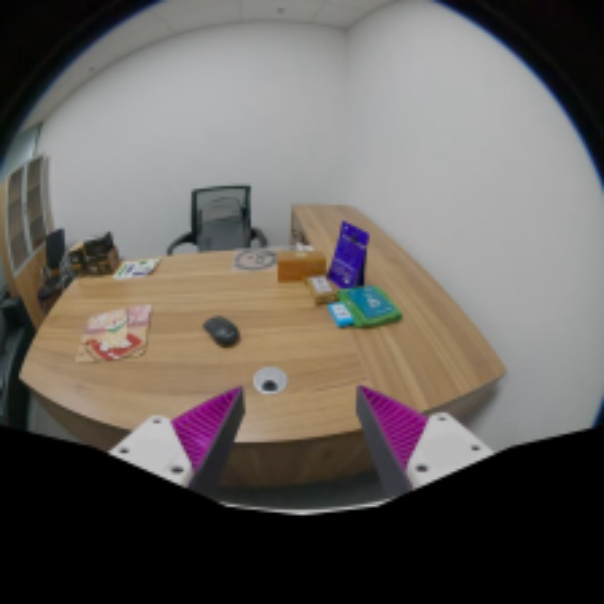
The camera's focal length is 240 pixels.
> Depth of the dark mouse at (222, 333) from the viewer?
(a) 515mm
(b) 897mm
(a)
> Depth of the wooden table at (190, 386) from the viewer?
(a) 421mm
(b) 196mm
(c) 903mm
(a)
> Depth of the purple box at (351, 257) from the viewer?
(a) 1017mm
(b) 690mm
(b)
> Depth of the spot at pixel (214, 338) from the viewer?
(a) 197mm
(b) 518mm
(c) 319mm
(b)
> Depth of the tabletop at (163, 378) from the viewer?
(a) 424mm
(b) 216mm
(a)
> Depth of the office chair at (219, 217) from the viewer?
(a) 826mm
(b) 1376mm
(b)
